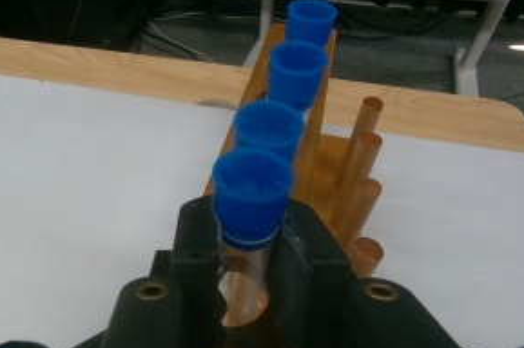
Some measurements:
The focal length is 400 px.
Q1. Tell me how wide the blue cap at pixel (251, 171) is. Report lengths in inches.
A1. 0.5 in

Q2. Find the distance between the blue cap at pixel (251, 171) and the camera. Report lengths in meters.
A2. 0.077 m

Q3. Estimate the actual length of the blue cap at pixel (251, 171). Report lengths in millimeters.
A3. 21 mm

